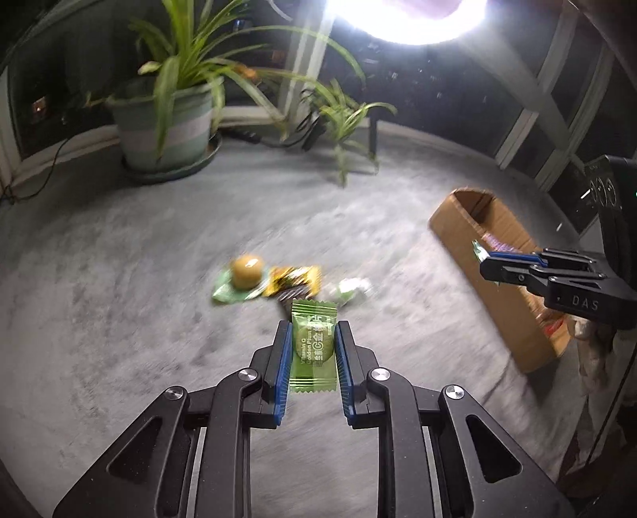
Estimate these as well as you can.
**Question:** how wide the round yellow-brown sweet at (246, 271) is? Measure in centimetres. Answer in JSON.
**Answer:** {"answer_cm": 2.7}

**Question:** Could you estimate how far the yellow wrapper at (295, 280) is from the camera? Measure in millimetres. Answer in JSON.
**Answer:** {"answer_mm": 209}

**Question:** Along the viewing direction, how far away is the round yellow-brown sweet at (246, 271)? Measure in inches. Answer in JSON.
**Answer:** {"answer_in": 7.6}

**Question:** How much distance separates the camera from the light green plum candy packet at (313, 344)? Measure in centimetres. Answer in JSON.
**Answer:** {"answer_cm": 11.8}

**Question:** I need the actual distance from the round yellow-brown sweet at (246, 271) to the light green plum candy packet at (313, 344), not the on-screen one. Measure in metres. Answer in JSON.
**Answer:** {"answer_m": 0.098}

